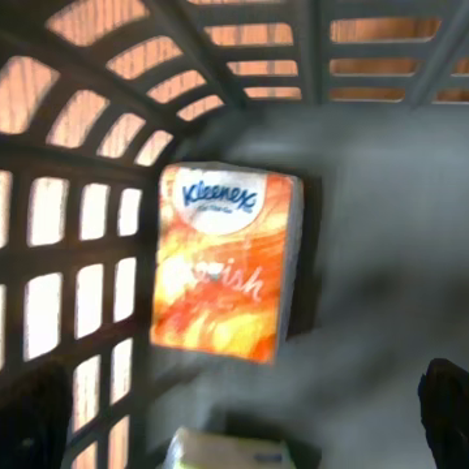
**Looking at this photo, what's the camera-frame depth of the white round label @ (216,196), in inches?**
about 6.3 inches

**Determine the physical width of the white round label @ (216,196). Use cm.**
about 2.4 centimeters

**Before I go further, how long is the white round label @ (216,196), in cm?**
about 3.5 centimeters

